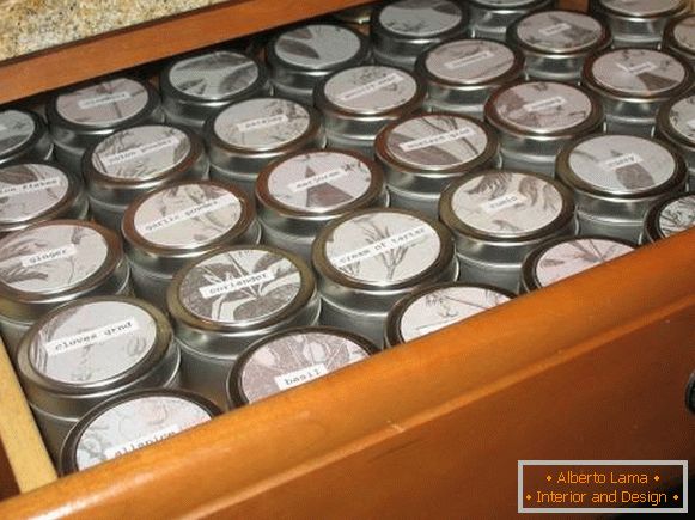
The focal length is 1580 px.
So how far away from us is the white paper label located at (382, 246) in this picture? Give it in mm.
699 mm.
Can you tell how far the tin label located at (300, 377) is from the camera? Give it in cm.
64.2 cm.
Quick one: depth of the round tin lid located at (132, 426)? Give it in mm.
623 mm.
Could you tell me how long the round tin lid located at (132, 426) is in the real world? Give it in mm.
61 mm.
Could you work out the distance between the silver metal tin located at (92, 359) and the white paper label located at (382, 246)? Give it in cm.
13.8 cm.
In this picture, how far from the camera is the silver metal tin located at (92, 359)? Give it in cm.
65.2 cm.
